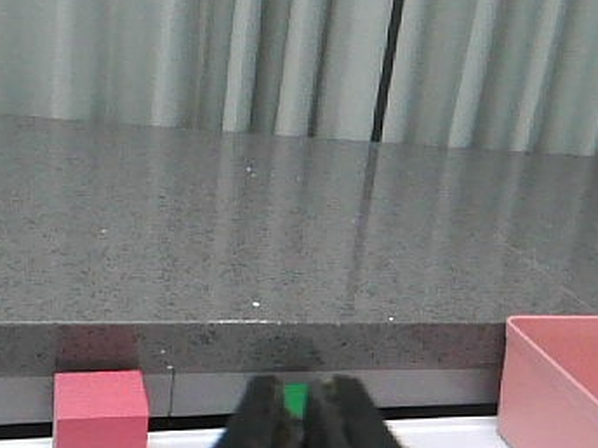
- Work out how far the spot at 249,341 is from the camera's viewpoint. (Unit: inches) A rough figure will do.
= 26
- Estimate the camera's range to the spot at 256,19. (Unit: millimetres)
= 1224
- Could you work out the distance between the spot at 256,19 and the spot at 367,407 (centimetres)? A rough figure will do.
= 116
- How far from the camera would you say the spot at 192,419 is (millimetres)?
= 675
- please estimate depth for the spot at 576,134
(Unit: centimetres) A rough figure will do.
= 144
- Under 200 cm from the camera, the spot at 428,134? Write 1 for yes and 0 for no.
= 1
